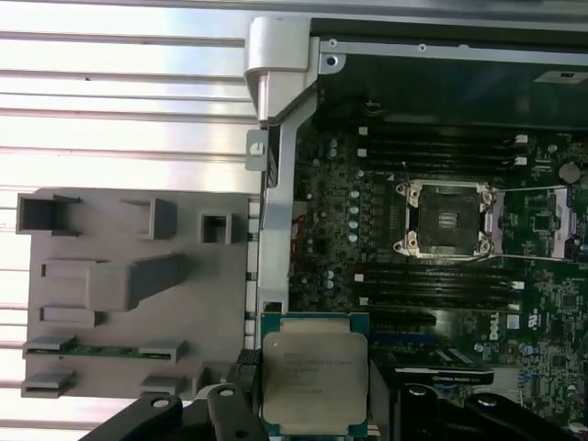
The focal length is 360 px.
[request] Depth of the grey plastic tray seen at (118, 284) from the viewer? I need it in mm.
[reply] Its depth is about 224 mm.
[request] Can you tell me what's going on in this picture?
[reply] A gripper holds a computer processor near an open computer case with a motherboard and empty-looking socket, with a grey plastic tray of parts to the left on a ridged metal surface.
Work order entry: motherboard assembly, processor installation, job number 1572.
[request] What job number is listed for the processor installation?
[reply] The job number is 1572.
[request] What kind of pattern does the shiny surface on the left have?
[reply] It has straight parallel grooves running across it.
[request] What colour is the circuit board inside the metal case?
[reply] Dark green
